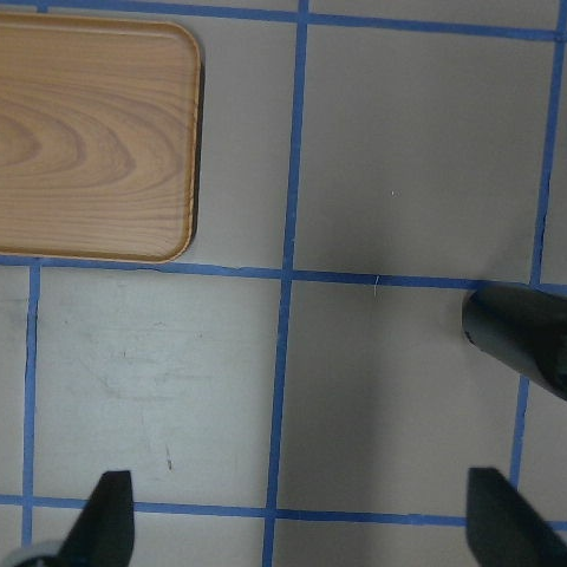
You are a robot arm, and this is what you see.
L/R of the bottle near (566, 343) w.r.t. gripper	right
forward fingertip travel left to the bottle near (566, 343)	20.5 cm
